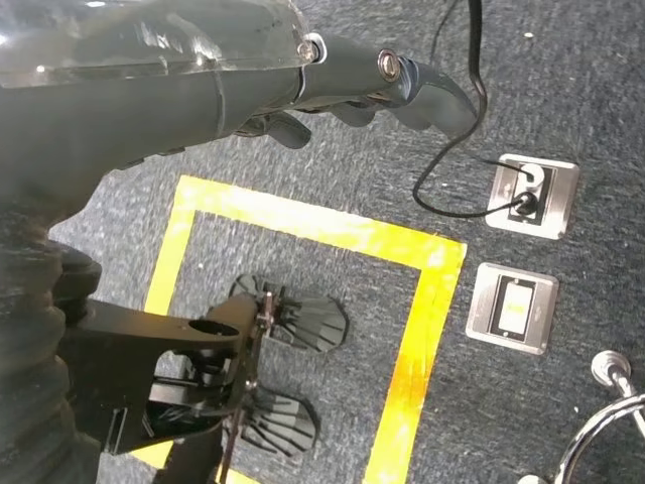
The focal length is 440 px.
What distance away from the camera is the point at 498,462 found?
0.621 m

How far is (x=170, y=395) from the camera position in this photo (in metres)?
0.339

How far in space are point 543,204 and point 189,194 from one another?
66.7cm

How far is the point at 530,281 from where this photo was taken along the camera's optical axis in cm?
62.4

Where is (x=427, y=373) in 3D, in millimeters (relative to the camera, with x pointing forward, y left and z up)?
(676, -167, -208)

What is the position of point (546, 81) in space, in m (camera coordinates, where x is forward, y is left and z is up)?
(0.639, -0.347, 0.249)

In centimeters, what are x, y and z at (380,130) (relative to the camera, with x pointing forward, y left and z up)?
(74.7, -10.2, 19.3)

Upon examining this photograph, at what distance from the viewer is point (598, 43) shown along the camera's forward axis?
614 mm

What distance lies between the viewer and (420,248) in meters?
0.698

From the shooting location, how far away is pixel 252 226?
0.839 metres

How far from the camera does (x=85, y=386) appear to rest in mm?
304

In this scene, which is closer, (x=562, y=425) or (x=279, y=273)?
(x=562, y=425)

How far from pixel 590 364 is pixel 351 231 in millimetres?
416

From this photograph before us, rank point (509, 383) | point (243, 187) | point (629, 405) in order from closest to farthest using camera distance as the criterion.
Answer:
point (629, 405) → point (509, 383) → point (243, 187)

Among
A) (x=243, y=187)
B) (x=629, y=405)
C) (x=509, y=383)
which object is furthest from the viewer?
(x=243, y=187)

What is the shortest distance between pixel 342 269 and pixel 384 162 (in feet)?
0.647

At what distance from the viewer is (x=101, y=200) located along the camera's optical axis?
1.022m

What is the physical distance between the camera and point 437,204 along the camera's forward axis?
0.693 m

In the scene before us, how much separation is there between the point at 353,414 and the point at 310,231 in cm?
32.1

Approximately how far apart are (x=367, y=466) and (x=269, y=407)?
7.50 inches

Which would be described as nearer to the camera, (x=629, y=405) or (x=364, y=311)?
(x=629, y=405)

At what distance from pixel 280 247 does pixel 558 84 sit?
0.534 metres
